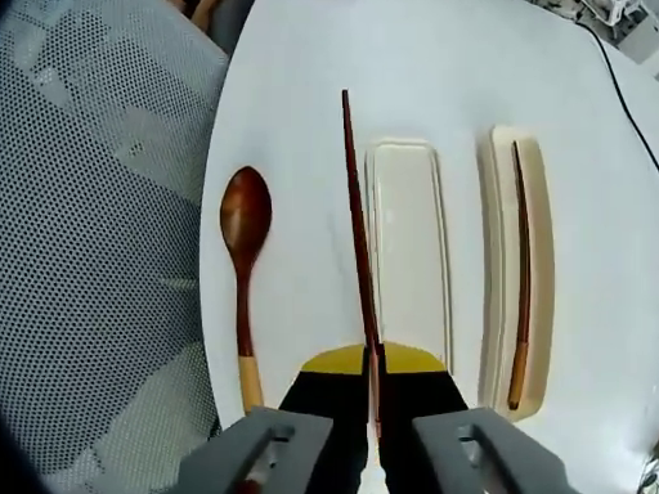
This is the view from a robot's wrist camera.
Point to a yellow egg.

I'd need a view that shows the yellow egg, and this one doesn't.

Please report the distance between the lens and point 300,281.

about 19.0 cm

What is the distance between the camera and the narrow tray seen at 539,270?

about 16.8 cm

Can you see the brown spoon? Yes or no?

yes

